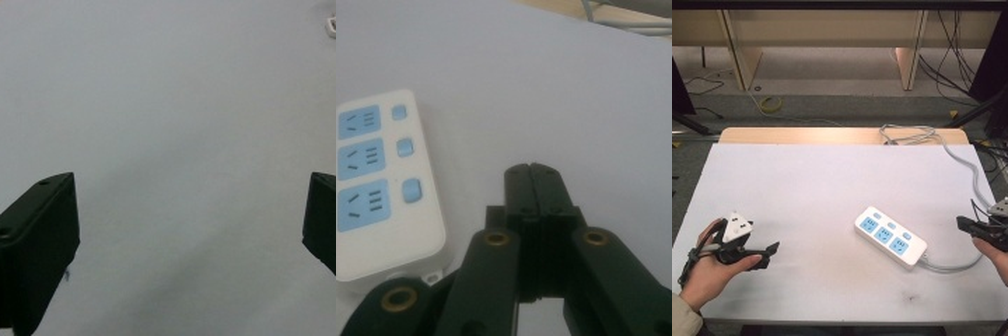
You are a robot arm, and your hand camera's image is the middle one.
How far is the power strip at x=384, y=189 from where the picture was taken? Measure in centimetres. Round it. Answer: 21 cm.
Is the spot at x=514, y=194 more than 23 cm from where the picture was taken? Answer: No.
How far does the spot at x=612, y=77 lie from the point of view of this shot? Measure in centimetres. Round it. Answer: 32 cm.
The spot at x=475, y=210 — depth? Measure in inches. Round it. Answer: 9 in.
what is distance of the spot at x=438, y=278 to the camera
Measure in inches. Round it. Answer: 8 in.
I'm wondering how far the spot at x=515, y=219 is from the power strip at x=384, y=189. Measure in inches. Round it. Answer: 6 in.
